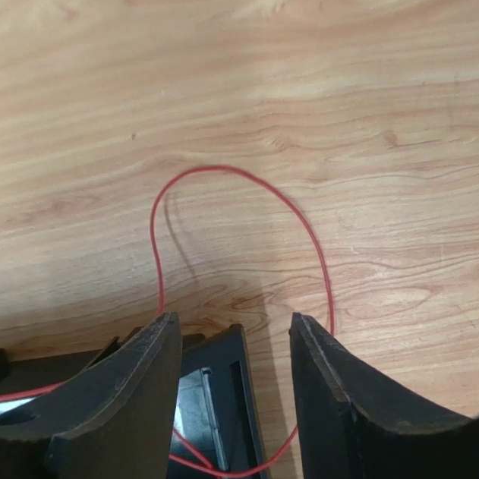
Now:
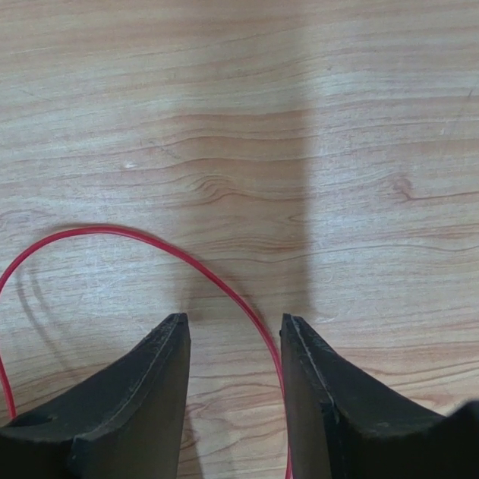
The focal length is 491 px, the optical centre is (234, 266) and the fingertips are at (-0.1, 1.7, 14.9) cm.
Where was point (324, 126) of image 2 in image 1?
[342, 105]
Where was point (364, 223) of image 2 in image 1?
[370, 162]
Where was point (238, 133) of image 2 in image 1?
[294, 110]
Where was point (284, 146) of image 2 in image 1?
[320, 117]
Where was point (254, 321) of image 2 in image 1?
[307, 228]
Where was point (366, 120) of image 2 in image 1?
[366, 100]
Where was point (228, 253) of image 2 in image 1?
[290, 183]
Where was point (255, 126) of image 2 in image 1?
[303, 106]
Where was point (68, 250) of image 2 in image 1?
[196, 183]
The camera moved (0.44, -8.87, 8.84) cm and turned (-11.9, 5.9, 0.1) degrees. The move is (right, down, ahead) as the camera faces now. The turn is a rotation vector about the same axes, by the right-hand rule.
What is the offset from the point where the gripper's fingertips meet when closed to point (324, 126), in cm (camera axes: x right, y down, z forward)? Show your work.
Match in image 1: (342, 105)
Lens distortion: small
With the camera's turn undone = (342, 105) rotated by (11.9, -5.9, -0.1) degrees = (297, -14)
Parallax in y = -14 − 126 = -140 px
Pixels from centre = -14 − 266 = -280 px
Depth = (focal length × move down − pixels from centre × move ahead) ÷ parallax = (491 × (-8.87) − (-280) × 8.84) ÷ (-140) = (-4355.17 − (-2475.2)) ÷ (-140) = -1879.97 ÷ (-140) = 13.4 cm
Right of the camera = (x − centre x) × depth ÷ focal length = (324 − 234) × 13.4 ÷ 491 = 2.5 cm
Down from the camera = (y − centre y) × depth ÷ focal length = (126 − 266) × 13.4 ÷ 491 = -3.8 cm
Offset = (right, down, depth) − fingertips = (2.5, -3.8, 13.4) − (-0.1, 1.7, 14.9) = (2.6, -5.5, -1.5) cm
Would closing now pinch that exact spot? no
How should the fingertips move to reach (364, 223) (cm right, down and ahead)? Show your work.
Match in image 1: (370, 162)
Lens distortion: small
With the camera's turn undone = (370, 162) rotated by (11.9, -5.9, -0.1) degrees = (324, 53)
Parallax in y = 53 − 223 = -170 px
Pixels from centre = 53 − 266 = -213 px
Depth = (focal length × move down − pixels from centre × move ahead) ÷ parallax = (491 × (-8.87) − (-213) × 8.84) ÷ (-170) = (-4355.17 − (-1882.92)) ÷ (-170) = -2472.25 ÷ (-170) = 14.5 cm
Right of the camera = (x − centre x) × depth ÷ focal length = (364 − 234) × 14.5 ÷ 491 = 3.8 cm
Down from the camera = (y − centre y) × depth ÷ focal length = (223 − 266) × 14.5 ÷ 491 = -1.3 cm
Offset = (right, down, depth) − fingertips = (3.8, -1.3, 14.5) − (-0.1, 1.7, 14.9) = (3.9, -3.0, -0.4) cm
Would closing now pinch that exact spot? no
